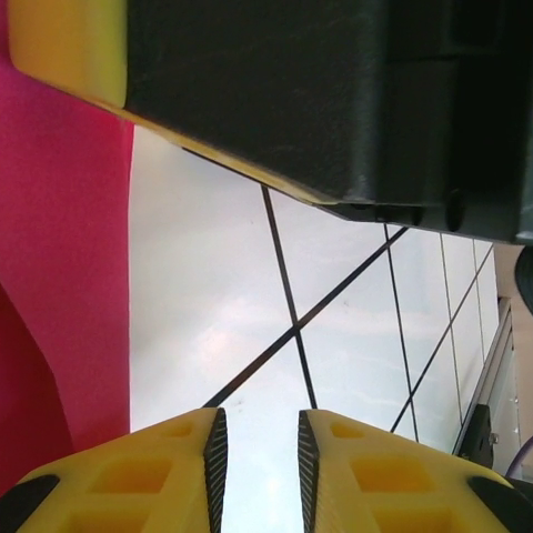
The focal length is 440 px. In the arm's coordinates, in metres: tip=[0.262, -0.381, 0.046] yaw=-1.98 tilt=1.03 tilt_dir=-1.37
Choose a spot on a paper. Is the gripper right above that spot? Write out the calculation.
Paper: pixel (16, 250)
Where the gripper would land: (151, 402)
Error right in the image ≈ -0.037 m
Error up in the image ≈ 0.036 m
Image right, in the arm's axes = (cos(yaw), sin(yaw)) = (cos(-1.98), sin(-1.98)) = (-0.398, -0.917)
Image up, in the arm's axes = (-sin(yaw), cos(yaw)) = (0.917, -0.398)
Move = error right × image right + error up × image up = -0.037 × (-0.398, -0.917) + 0.036 × (0.917, -0.398) = (0.048, 0.020) m
Goal = tip + move = (0.262, -0.381) + (0.048, 0.020) = (0.310, -0.361) m
Distance to move = √(0.048² + 0.020²) = 0.052 m
Lined up (within 0.02 m)? 0.052 ≥ 0.02, so no
